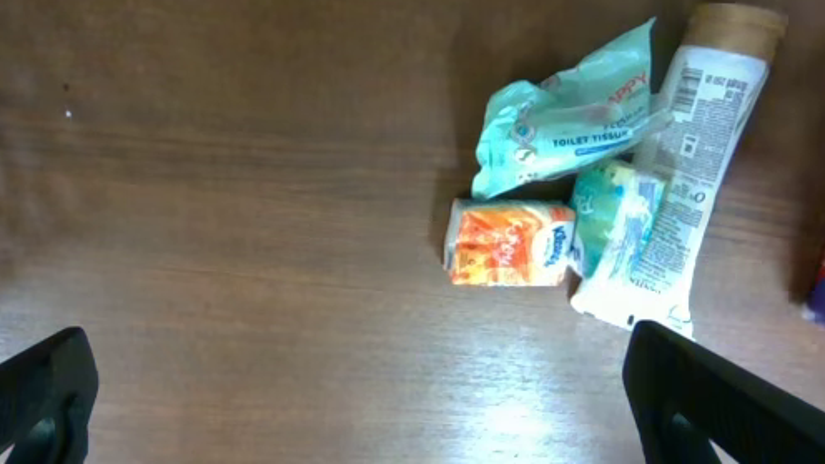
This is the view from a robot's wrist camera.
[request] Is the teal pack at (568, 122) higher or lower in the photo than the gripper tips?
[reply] higher
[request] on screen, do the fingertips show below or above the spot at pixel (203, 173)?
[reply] below
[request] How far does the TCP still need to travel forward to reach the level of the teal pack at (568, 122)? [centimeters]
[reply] 21.8
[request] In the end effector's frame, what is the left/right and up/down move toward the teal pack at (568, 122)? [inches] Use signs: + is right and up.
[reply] +4.6, -1.6
